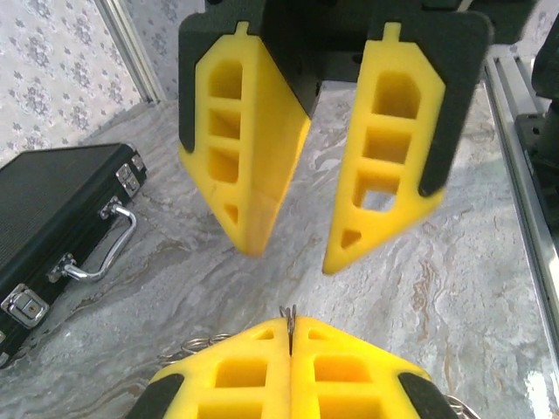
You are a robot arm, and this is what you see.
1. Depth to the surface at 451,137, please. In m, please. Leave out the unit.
0.077
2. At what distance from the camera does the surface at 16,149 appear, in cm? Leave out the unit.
57.8
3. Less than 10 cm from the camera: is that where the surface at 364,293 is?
Nope
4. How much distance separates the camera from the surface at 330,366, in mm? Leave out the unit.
72
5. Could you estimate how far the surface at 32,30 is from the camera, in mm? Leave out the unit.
596
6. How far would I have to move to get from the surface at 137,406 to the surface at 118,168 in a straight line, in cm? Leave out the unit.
44.1
